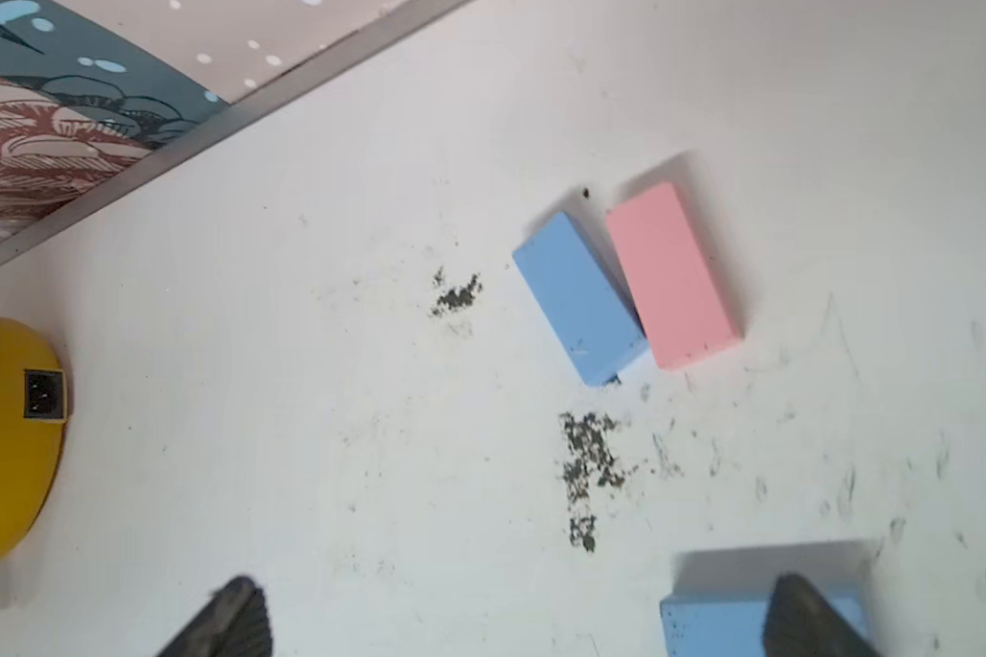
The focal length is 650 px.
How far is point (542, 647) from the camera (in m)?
0.24
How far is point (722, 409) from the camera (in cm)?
23.0
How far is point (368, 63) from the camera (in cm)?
35.7
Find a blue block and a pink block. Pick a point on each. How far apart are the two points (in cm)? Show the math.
Blue block: pixel (593, 321), depth: about 24.6 cm
Pink block: pixel (676, 297), depth: about 23.1 cm
Offset across the image: about 3.0 cm
Depth offset = 24.6 - 23.1 = 1.5 cm
Straight-line distance = sqrt(offset across the image^2 + depth offset^2) = sqrt(3.0^2 + 1.5^2) = 3.4 cm
